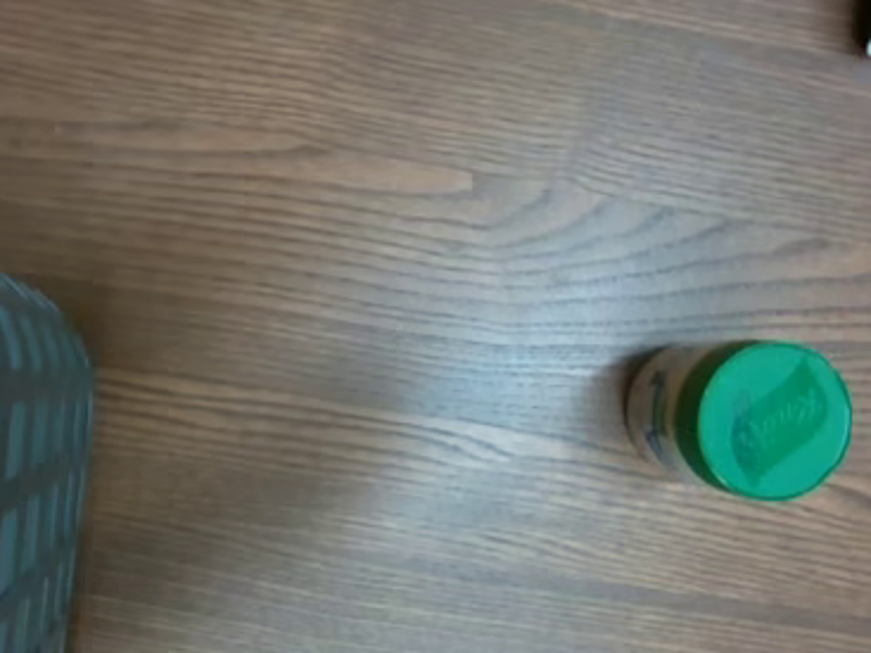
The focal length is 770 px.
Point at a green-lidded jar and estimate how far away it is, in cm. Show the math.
Location: (736, 404)
Edges: (739, 343), (739, 495)
Span in the image = 495 − 343 = 152 px
Physical span ≈ 6.1 cm
Distance = focal length × physical span ÷ span in the image = 770 × 6.1 ÷ 152 = 30.9 cm
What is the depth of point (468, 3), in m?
0.38
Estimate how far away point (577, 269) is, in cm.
38.6
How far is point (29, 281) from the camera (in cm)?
37.2
